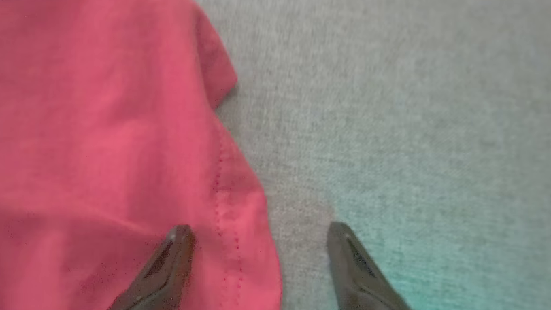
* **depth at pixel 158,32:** 4.2 inches.
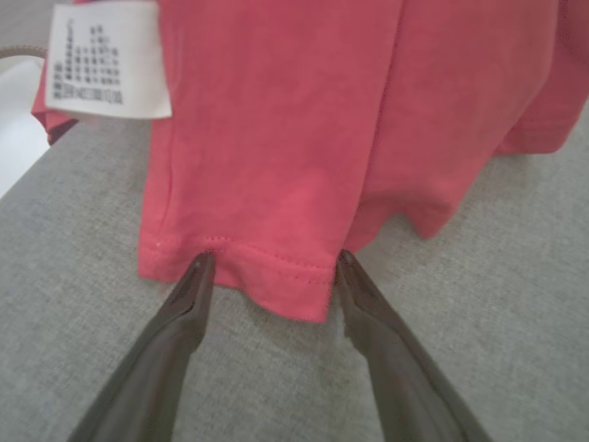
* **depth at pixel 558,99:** 4.4 inches.
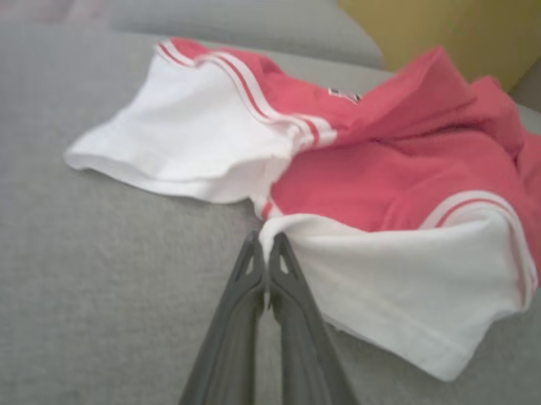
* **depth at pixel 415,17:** 23.6 inches.
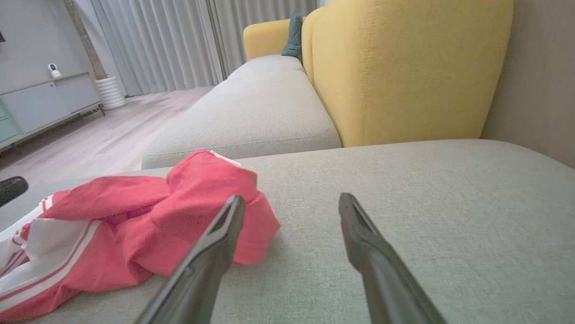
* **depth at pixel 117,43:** 136.8 inches.
